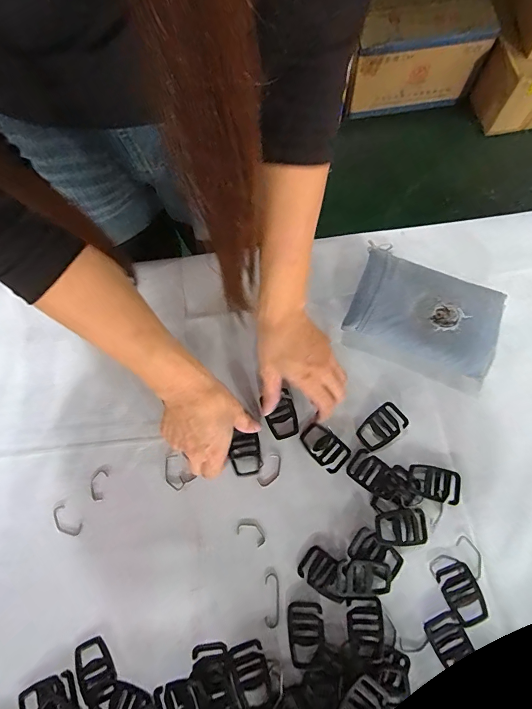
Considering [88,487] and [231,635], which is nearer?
[231,635]

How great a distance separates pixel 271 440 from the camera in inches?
17.04

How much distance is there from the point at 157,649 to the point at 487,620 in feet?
1.071

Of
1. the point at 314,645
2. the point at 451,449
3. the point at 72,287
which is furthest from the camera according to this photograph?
the point at 451,449

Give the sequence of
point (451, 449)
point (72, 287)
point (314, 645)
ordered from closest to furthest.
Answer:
point (72, 287) → point (314, 645) → point (451, 449)

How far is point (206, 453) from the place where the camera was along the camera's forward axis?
36.5 centimetres

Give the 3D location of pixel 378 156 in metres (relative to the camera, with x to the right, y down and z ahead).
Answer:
(0.387, -0.679, 1.305)

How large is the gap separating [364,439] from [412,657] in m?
0.208

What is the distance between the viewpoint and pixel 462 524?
1.305 ft

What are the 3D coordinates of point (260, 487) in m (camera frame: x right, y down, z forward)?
(-0.006, 0.147, 0.420)

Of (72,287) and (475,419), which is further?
(475,419)

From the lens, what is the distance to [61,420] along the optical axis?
44.5cm

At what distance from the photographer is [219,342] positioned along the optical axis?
470 mm

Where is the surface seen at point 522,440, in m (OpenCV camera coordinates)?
(0.285, 0.096, 0.422)

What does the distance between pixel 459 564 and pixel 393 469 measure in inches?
4.32

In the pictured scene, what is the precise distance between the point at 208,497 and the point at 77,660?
19.8 cm

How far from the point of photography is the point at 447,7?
1.085 m

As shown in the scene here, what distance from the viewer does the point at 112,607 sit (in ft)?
1.291

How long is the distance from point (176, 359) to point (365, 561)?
0.280 m

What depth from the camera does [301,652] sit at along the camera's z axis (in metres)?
0.371

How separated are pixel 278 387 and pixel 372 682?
0.286 meters

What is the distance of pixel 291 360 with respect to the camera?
0.370 meters

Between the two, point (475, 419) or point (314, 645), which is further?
point (475, 419)
